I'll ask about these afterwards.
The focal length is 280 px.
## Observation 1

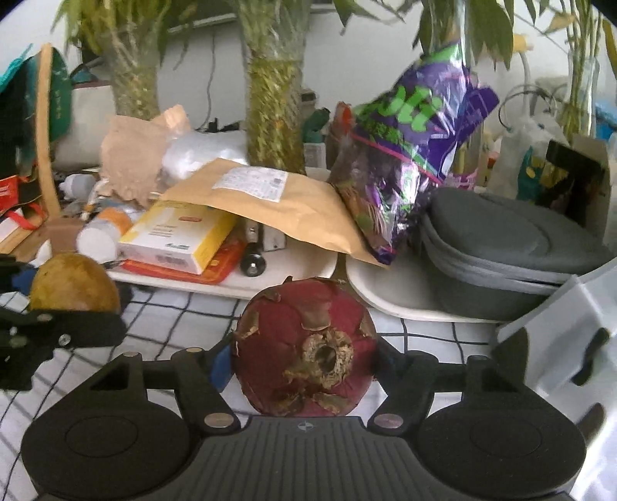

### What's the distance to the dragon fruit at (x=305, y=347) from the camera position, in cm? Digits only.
10.0

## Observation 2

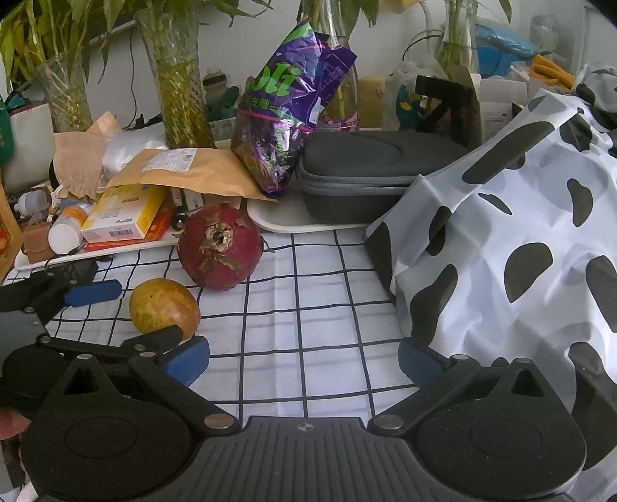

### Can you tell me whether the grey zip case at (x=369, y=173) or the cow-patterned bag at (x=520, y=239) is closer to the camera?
cow-patterned bag

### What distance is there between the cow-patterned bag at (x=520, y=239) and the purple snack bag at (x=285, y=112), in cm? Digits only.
26.7

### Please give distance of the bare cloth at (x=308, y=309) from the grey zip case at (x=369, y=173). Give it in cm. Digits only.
13.5

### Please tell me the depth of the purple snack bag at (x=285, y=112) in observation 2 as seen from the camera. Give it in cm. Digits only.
29.1

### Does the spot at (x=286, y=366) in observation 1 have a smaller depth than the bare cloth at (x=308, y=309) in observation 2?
yes

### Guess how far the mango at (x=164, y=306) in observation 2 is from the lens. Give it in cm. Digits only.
20.1

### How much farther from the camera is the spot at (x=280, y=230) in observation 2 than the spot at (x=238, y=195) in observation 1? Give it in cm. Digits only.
7.6

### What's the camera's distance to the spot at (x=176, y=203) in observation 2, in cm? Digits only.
35.1

